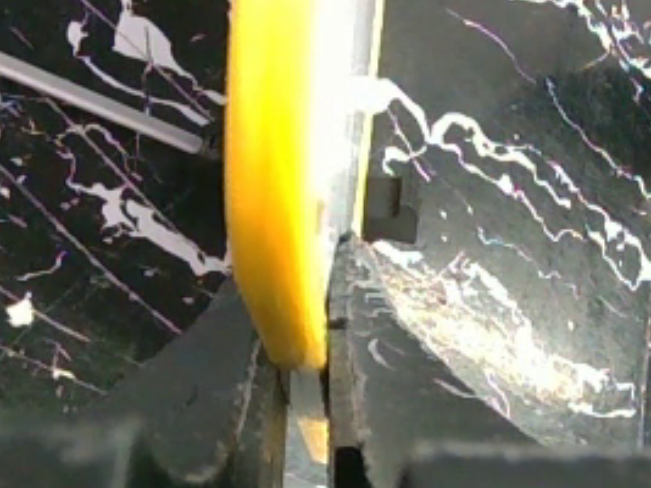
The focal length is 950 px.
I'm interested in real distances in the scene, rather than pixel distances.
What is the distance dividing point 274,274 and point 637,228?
35.6 centimetres

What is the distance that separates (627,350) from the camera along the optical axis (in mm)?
388

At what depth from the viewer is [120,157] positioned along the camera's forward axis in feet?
0.797

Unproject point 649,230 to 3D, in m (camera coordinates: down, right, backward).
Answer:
(-0.007, 0.141, -0.416)

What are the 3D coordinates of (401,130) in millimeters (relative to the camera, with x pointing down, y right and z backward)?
(-38, 25, -317)

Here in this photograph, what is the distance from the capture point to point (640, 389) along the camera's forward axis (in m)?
0.390

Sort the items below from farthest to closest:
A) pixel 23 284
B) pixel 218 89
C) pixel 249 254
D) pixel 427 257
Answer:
pixel 427 257 > pixel 218 89 > pixel 23 284 > pixel 249 254

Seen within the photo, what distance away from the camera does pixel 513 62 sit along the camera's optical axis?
367 millimetres

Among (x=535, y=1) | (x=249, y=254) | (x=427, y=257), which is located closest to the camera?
(x=249, y=254)

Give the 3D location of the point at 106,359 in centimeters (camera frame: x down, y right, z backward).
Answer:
(2.7, -5.3, -23.2)

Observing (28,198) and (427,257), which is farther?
(427,257)

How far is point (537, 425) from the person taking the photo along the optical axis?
1.117 ft

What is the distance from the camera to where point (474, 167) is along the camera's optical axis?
0.340m

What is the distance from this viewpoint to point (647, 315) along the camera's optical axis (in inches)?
15.84

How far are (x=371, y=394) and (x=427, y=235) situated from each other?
0.225 meters

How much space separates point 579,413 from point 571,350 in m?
0.023

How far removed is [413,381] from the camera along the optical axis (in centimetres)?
9.9

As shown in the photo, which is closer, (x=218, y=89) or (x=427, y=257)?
(x=218, y=89)

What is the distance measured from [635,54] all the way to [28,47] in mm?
302

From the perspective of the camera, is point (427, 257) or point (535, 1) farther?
point (535, 1)

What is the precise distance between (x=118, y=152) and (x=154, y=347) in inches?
1.98

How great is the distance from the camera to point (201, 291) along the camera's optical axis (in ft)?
0.833

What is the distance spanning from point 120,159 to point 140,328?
0.043 meters
